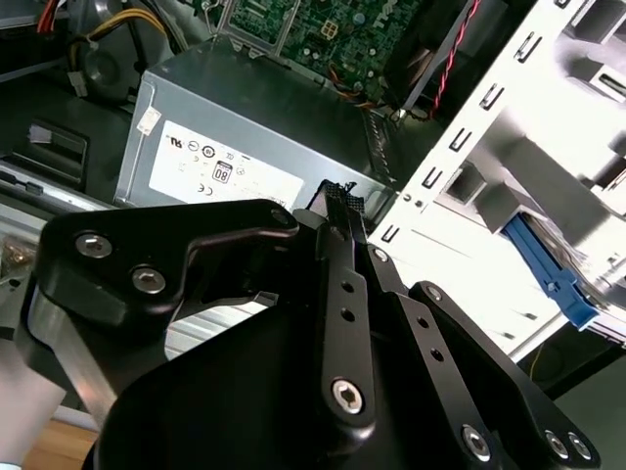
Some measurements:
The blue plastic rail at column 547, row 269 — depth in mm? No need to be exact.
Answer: 293 millimeters or so.
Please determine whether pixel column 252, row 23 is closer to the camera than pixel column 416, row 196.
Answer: no
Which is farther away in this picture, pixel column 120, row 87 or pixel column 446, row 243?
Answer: Pixel column 446, row 243 is the more distant one.
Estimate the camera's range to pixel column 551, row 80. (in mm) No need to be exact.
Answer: 315 millimeters.
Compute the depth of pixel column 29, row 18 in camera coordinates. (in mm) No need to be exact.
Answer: I'd say 260 millimeters.
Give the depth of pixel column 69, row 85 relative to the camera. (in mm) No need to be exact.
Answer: 321 millimeters or so.
